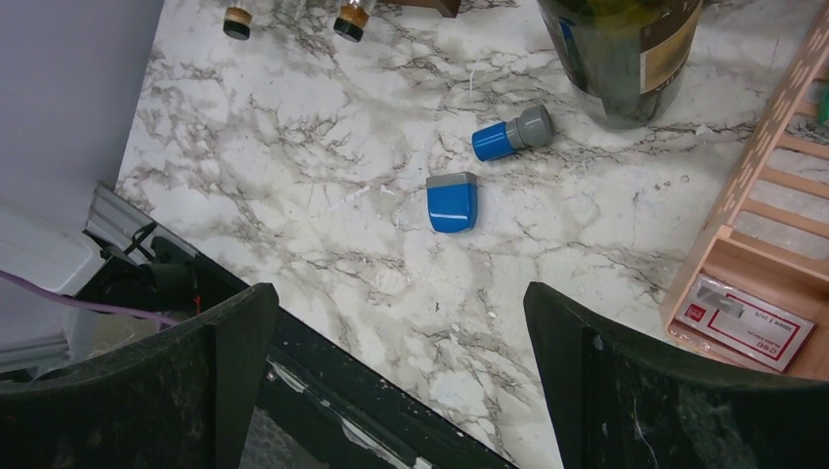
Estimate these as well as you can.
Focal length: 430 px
If the wine bottle @ (623, 39) and the small blue plastic cap @ (491, 144) swapped places, would the wine bottle @ (623, 39) end up closer to the camera than it is now?
(A) yes (B) no
B

If you crop this photo a little at a time from the top edge, which of the wine bottle @ (623, 39) or the small blue plastic cap @ (491, 144) gets cut off first?
(A) the small blue plastic cap (B) the wine bottle
B

In standard image coordinates, is the x value of the wine bottle @ (623, 39) less than half the image width?
(A) yes (B) no
B

If a portrait-mode effect kept the foreground crisp and blurred the background, which of the wine bottle @ (623, 39) or the small blue plastic cap @ (491, 144) would end up blurrier?
(A) the small blue plastic cap (B) the wine bottle
A

Suppose a calibration error shifted a marker from the wine bottle @ (623, 39) to the small blue plastic cap @ (491, 144). In which direction is the shift, left or right?
(A) left (B) right
A

If the gripper must avoid moving toward the small blue plastic cap @ (491, 144), should it shift right or left in the camera image?
(A) left (B) right
A

